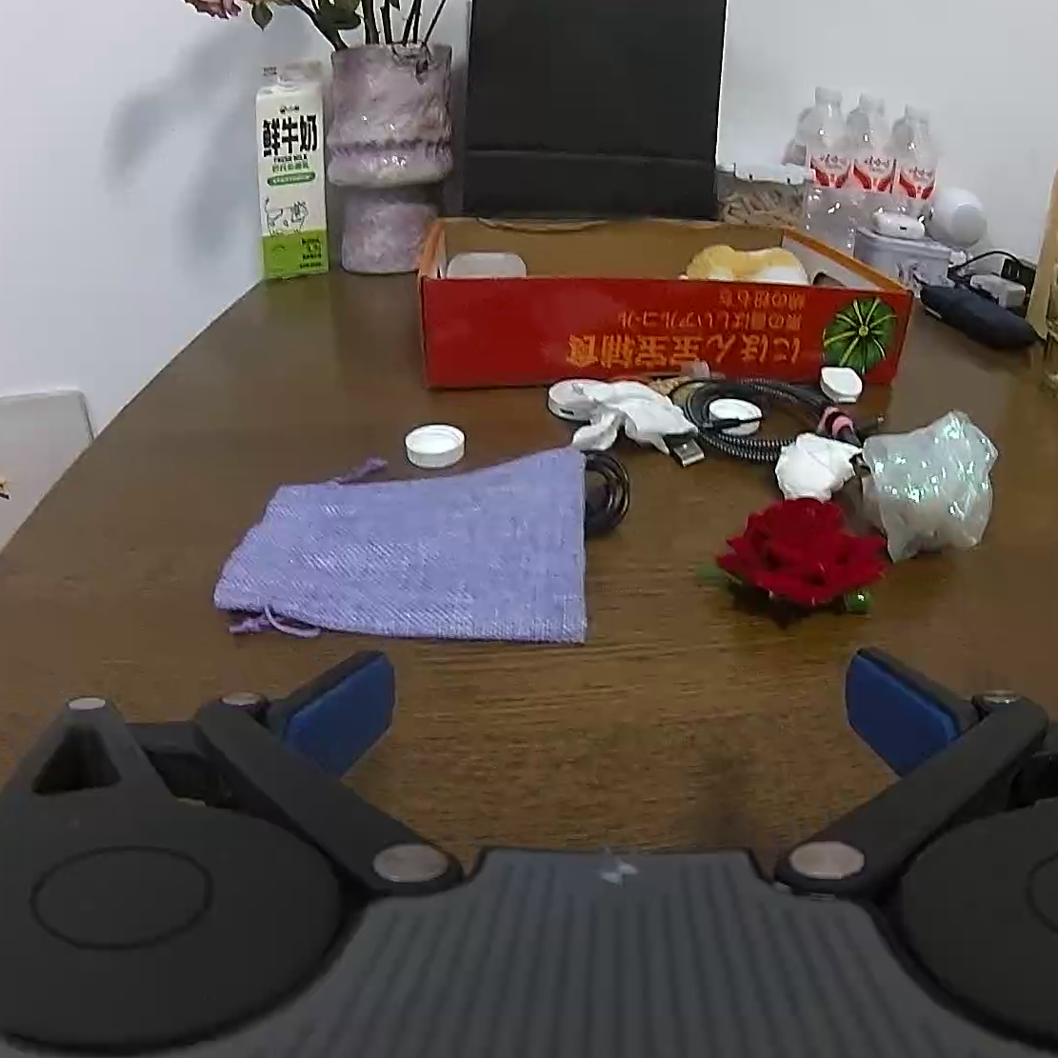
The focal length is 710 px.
**Question:** If a detector's box for the purple cloth pouch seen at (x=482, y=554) landed squarely on the red fabric rose seen at (x=794, y=549), is the box displaced to the left or right of where it belongs?
A) left B) right
**Answer:** B

**Question:** If the camera had to face away from the milk carton seen at (x=291, y=115), which way would it rotate, right or left?
A) right B) left
**Answer:** A

**Question:** To put the purple cloth pouch on the opposite side of the red fabric rose seen at (x=794, y=549) in the camera's view, should it be moved left or right?
A) right B) left
**Answer:** A

